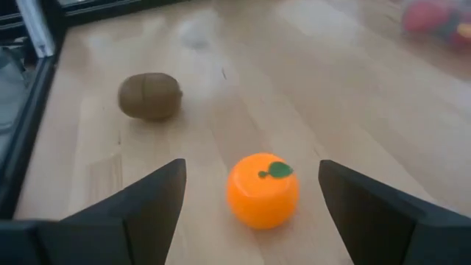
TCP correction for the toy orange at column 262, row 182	8 mm right, 32 mm down
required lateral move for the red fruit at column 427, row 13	Right
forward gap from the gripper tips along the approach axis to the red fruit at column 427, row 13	239 mm
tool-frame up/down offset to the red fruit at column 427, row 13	88 mm up
